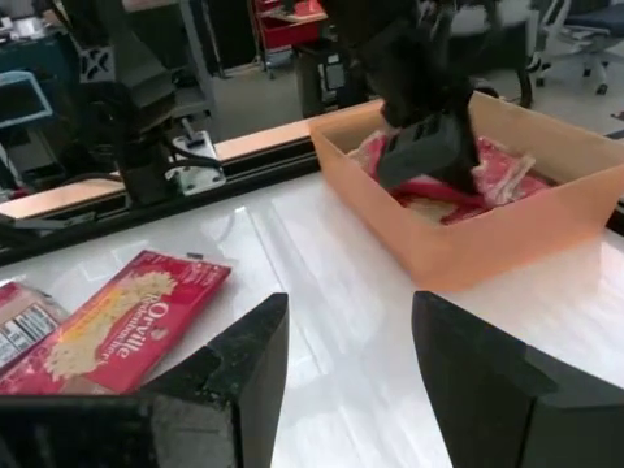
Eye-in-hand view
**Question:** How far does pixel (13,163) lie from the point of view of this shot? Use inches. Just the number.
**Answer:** 88.8

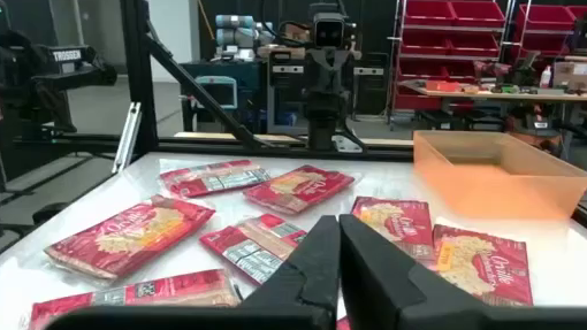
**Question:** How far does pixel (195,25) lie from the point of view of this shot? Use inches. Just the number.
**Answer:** 185.4

